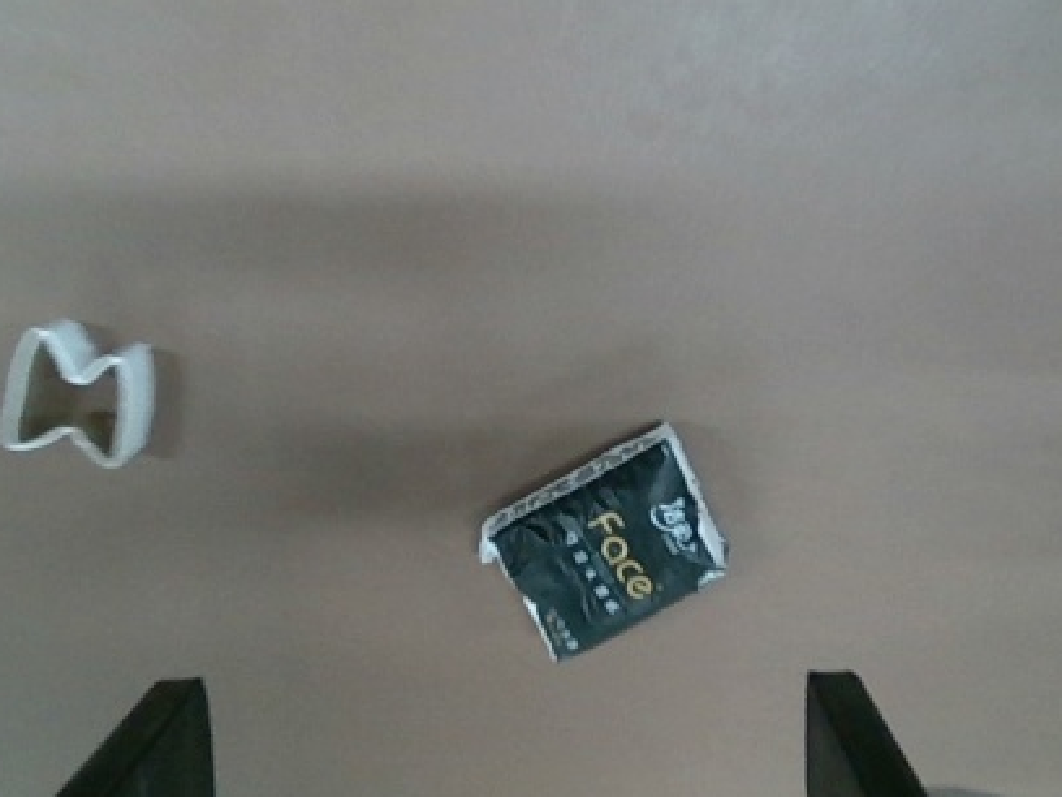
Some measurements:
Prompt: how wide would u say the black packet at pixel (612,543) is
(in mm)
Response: 72 mm.

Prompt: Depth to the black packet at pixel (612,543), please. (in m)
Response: 0.342 m.

